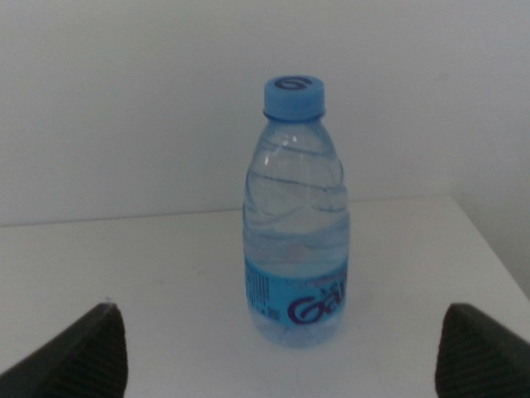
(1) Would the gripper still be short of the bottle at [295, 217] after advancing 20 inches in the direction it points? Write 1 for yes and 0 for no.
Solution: 0
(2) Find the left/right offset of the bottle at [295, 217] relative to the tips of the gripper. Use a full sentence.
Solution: To be in line with the bottle at [295, 217], the fingertips should slide 1.7 centimetres to the right.
